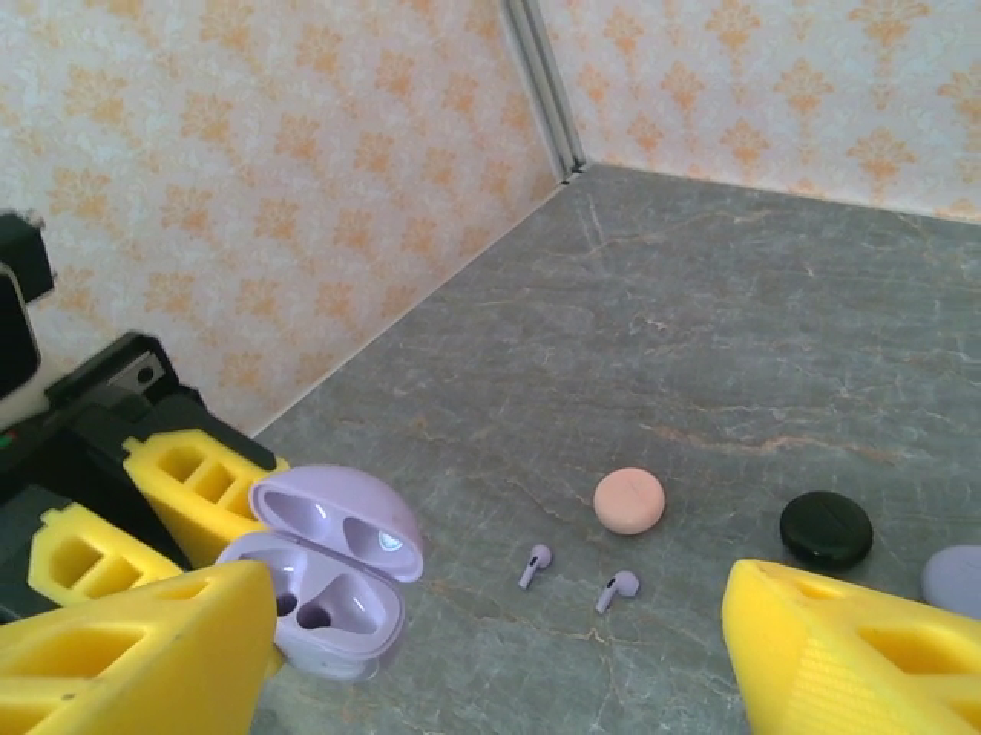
Question: which is closer to the gripper fingertips, the lavender disc at (958,582) or the case at (330,590)?
Answer: The case.

Question: Would the fingertips stop short of the black disc at (825,530) with the gripper advancing 40 cm?
Answer: No.

Question: The pink disc at (629,499) is fixed in place; which horizontal direction should the black disc at (825,530) be shifted to reach it?
Answer: Left.

Question: To reach where the pink disc at (629,499) sits, must the case at (330,590) move closer to the camera or farther from the camera?
Answer: Farther.

